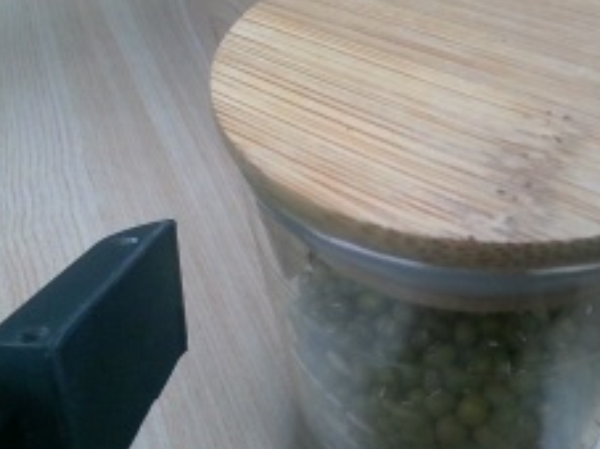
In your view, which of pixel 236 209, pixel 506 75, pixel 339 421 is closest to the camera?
pixel 506 75

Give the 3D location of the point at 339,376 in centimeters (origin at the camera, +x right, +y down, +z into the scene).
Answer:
(0.8, 2.9, 10.9)

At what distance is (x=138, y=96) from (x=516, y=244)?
0.849ft

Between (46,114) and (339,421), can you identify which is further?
(46,114)

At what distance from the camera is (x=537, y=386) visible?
3.68 inches

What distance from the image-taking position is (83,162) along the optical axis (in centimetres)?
26.4

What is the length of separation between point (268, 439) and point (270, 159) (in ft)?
0.347

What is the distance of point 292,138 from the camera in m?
0.090

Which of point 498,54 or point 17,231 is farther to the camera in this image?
point 17,231

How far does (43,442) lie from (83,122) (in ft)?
0.783

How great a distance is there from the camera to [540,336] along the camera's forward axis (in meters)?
0.084

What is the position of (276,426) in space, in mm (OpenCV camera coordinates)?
(-6, 58, 168)

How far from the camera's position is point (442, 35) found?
10.5cm

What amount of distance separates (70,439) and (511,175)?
0.065 meters

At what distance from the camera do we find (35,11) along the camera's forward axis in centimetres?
37.4

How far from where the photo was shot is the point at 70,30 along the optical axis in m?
0.353

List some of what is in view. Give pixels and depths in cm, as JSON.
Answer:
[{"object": "wooden table", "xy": [56, 93], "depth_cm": 30.5}]

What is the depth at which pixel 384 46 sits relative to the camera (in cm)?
10.5
